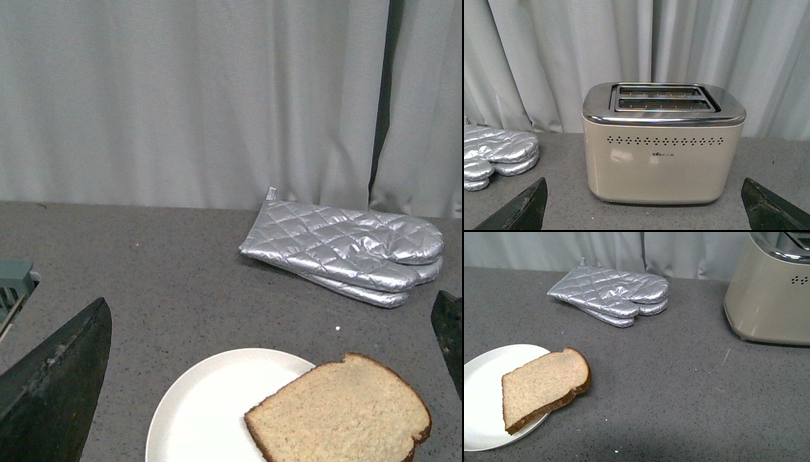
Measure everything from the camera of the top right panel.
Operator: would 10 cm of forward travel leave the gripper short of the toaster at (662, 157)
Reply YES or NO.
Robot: YES
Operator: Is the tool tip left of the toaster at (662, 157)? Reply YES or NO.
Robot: YES
